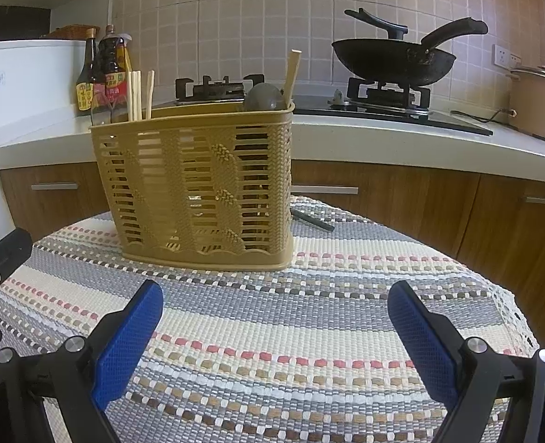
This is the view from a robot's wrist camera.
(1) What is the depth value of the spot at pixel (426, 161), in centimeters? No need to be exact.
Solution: Roughly 37 centimeters
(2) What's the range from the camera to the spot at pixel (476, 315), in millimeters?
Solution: Roughly 197 millimeters
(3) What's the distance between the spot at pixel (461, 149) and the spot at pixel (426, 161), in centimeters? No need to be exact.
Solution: Roughly 7 centimeters
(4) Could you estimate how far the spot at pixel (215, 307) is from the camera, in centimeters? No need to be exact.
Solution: Roughly 23 centimeters
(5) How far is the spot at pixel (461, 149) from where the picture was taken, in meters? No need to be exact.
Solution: Roughly 0.36 meters
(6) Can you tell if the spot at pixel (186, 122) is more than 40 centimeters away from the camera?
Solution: No
